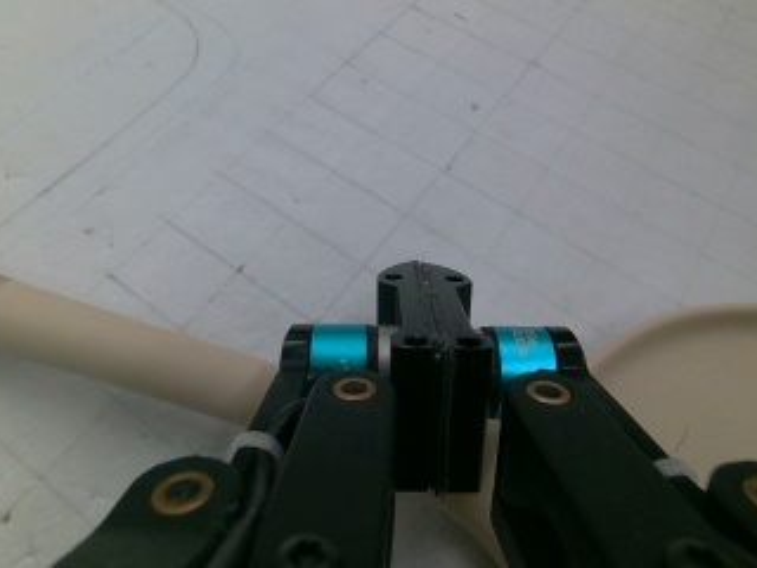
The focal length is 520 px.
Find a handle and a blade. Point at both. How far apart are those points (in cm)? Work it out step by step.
Handle: pixel (81, 337), depth ≈ 10.6 cm
Blade: pixel (743, 368), depth ≈ 12.3 cm
Difference across the image ≈ 15.0 cm
Depth difference = 12.3 − 10.6 = 1.7 cm
Straight-line distance = √(difference across the image² + depth difference²) = √(15.0² + 1.7²) = 15.1 cm
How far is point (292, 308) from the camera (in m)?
0.12
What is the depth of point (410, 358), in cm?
7.4
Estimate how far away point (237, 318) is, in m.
0.12
